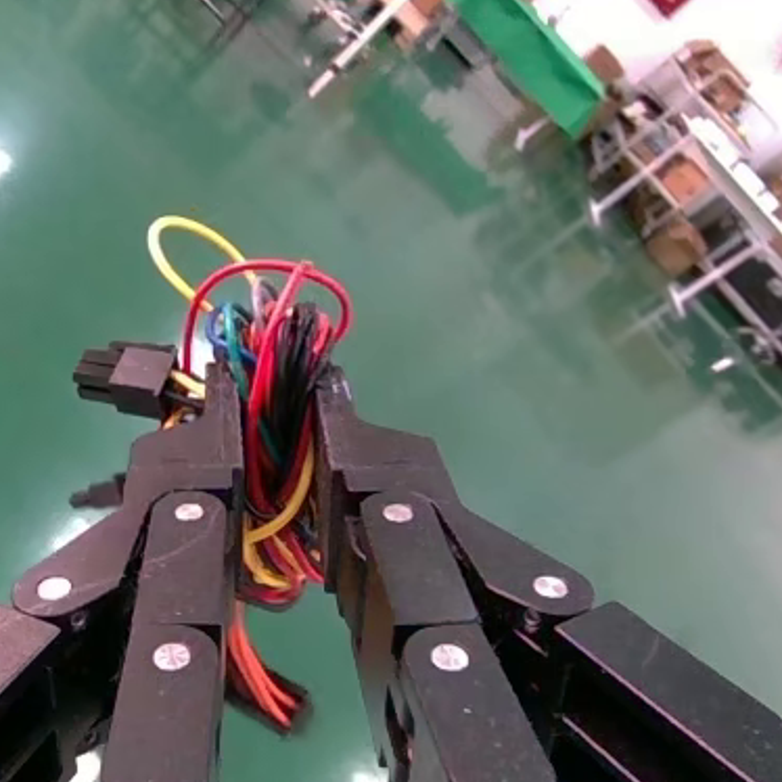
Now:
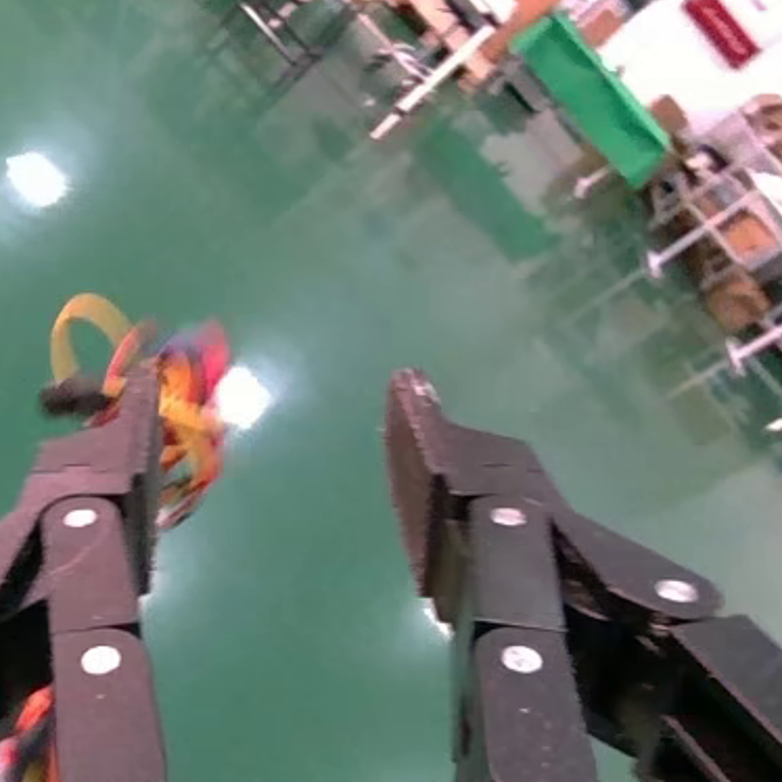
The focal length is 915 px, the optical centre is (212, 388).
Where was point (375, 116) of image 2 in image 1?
[312, 74]
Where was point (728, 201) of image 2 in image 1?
[664, 147]
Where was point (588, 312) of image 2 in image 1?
[534, 263]
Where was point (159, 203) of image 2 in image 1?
[98, 170]
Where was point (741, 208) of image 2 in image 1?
[676, 153]
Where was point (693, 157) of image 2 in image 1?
[629, 106]
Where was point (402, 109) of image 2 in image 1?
[337, 66]
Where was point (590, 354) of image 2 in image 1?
[538, 305]
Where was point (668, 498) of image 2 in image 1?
[615, 439]
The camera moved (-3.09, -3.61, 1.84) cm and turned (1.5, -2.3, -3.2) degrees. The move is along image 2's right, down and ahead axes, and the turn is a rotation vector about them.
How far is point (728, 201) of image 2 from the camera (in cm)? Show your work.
In image 1: (664, 147)
Lens distortion: small
With the camera's turn undone = (664, 147) rotated by (-1.5, 2.3, 3.2) degrees = (720, 195)
Parallax in x = 720 - 728 = -8 px, too small to triangulate
Depth by eye ≈ 429.1 cm
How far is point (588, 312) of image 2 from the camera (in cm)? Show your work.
In image 1: (534, 263)
Lens distortion: small
With the camera's turn undone = (534, 263) rotated by (-1.5, 2.3, 3.2) degrees = (581, 305)
Parallax in x = 581 - 588 = -7 px, too small to triangulate
Depth by eye ≈ 362.1 cm
